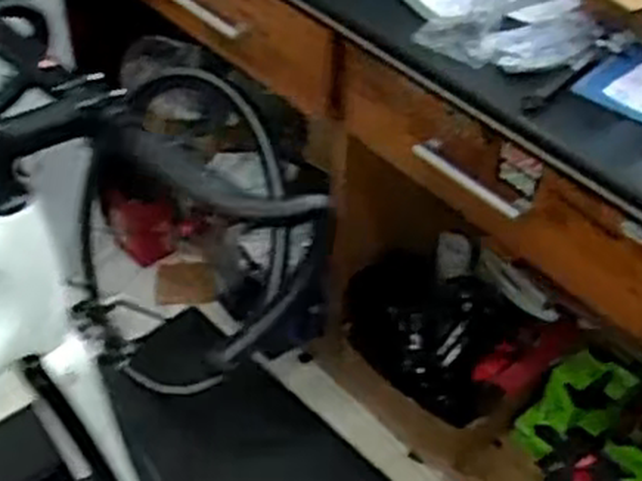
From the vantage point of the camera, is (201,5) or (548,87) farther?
(201,5)

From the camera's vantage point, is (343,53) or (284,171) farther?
(284,171)

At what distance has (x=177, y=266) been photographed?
2158mm

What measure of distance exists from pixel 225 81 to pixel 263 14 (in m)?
0.304

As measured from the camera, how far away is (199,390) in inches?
70.39

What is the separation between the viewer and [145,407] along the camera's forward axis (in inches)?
67.21

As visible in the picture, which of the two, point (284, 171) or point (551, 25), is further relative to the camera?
point (284, 171)

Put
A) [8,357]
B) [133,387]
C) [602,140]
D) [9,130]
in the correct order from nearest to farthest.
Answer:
1. [9,130]
2. [8,357]
3. [602,140]
4. [133,387]

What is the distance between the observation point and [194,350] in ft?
6.055

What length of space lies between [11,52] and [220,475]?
40.84 inches

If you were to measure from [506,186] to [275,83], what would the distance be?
1.536ft

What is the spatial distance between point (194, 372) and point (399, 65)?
2.914 ft

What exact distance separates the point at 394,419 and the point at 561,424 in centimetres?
32.8

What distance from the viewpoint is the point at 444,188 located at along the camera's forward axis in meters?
1.269

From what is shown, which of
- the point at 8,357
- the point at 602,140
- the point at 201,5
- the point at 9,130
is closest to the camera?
the point at 9,130

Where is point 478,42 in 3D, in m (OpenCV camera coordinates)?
(0.211, -0.265, 1.197)

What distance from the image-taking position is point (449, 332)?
1671 mm

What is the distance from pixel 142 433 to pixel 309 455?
12.71 inches

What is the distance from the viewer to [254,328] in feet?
6.061

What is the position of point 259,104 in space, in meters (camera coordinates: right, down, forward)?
(-0.119, -0.262, 1.726)

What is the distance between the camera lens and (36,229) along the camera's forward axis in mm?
766

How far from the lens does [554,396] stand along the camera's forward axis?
5.312 ft

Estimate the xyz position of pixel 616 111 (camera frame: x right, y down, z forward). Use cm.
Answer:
(35.8, -15.7, 108.5)
